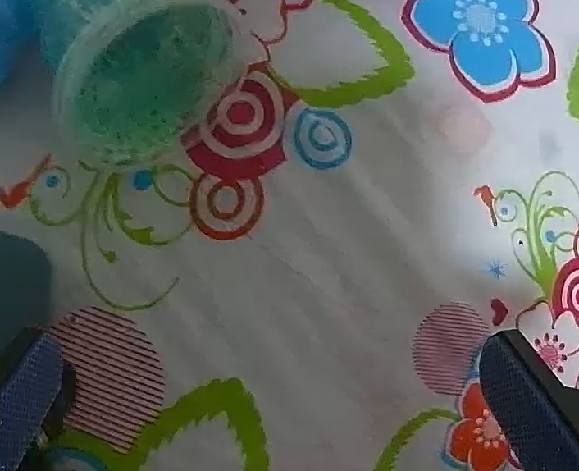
- delta depth pixel (573, 4) vs pixel (134, 394)?
A. 8.0cm
B. 31.5cm
C. 4.0cm
D. 15.9cm
- C. 4.0cm
- delta depth pixel (415, 21) vs pixel (213, 354)?
A. 3.1cm
B. 1.4cm
- A. 3.1cm
- What's the distance to pixel (359, 48) from the camera position?
A. 4.6cm
B. 21.8cm
C. 10.0cm
- B. 21.8cm
